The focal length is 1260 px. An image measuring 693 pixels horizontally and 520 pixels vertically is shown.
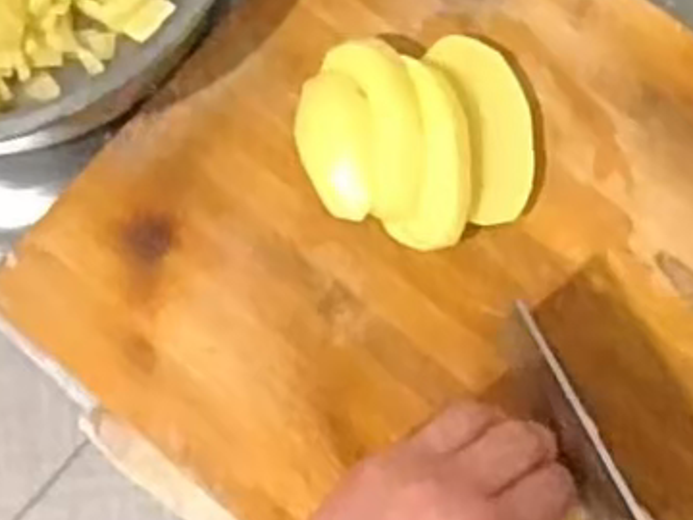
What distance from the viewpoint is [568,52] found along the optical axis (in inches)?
23.56

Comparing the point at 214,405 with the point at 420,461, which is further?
the point at 214,405

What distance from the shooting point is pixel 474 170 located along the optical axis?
0.57 m

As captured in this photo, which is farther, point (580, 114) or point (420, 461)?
point (580, 114)

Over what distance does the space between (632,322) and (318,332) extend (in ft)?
0.47

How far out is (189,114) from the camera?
0.60 metres

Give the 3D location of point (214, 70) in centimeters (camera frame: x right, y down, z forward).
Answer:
(-6.3, -9.2, 60.9)

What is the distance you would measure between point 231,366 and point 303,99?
0.417 ft

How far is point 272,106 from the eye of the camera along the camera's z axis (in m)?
0.60

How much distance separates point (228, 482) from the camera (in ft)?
1.86

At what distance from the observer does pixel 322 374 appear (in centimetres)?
57.4

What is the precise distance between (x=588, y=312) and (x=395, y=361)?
0.09 meters

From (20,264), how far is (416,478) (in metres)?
0.23

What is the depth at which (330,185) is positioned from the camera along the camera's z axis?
57.9 cm

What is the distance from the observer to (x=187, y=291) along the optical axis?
0.59 m

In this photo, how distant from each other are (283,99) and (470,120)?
3.59 inches

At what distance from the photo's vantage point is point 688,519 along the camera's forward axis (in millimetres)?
545

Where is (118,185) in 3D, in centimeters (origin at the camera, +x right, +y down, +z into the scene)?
(-10.7, -3.5, 60.1)

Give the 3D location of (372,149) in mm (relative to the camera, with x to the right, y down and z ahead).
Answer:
(12, -50, 568)

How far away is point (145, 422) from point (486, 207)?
181mm
